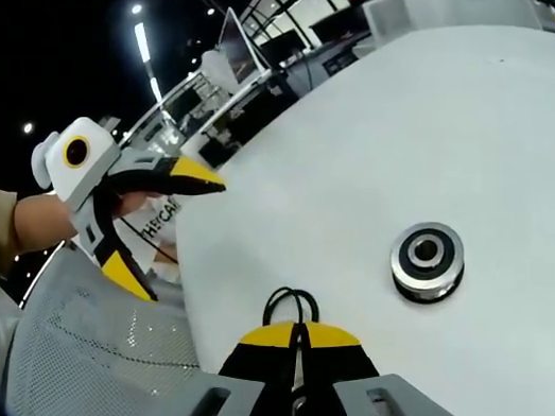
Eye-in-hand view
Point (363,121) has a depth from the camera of twenty-seven centimetres.
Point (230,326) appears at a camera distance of seventeen centimetres.
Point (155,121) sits three hundred eighty-four centimetres from the camera.
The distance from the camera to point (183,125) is three hundred two centimetres.
